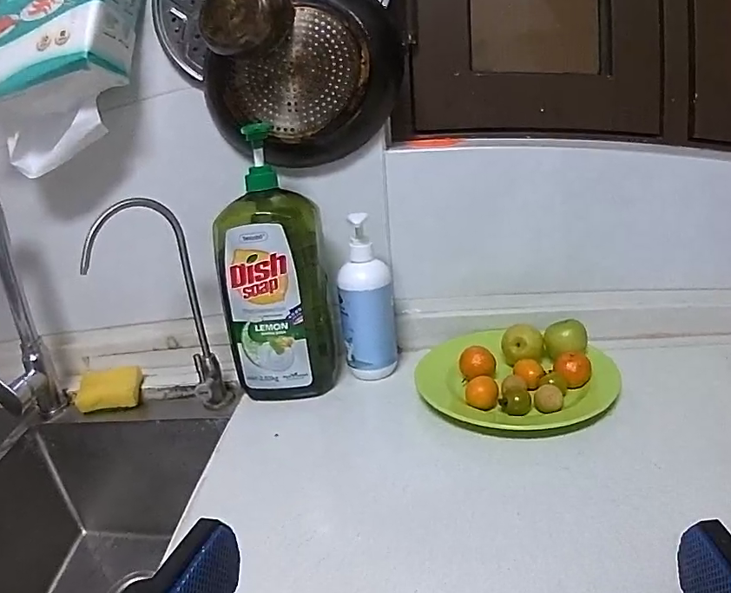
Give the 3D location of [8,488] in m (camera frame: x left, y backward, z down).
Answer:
(0.493, -0.564, 0.227)

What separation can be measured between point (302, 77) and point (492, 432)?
42.2 centimetres

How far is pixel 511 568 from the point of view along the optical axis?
0.322 meters

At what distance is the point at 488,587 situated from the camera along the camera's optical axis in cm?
31.0

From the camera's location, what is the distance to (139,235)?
674 mm

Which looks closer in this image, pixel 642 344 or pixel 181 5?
pixel 181 5

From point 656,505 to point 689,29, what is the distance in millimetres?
631

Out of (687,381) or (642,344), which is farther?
(642,344)

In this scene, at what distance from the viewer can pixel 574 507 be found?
369 millimetres

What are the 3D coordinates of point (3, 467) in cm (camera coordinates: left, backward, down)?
(49.5, -56.4, 19.9)

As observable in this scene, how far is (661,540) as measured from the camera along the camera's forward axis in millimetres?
316

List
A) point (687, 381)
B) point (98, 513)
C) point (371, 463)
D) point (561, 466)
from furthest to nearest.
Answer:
point (98, 513), point (687, 381), point (371, 463), point (561, 466)

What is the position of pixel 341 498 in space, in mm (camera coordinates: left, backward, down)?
(23, -420, 167)

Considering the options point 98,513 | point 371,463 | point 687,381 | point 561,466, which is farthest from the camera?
point 98,513

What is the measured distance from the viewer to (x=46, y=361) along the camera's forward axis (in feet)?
2.138

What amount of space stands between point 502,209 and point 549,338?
6.61 inches

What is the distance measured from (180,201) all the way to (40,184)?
238 mm

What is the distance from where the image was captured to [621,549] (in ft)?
1.042

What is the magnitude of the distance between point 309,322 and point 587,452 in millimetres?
308

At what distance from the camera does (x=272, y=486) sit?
1.459 feet

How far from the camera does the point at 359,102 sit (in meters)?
0.559

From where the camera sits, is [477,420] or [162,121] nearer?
[477,420]

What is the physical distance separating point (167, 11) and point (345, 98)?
27.2 centimetres
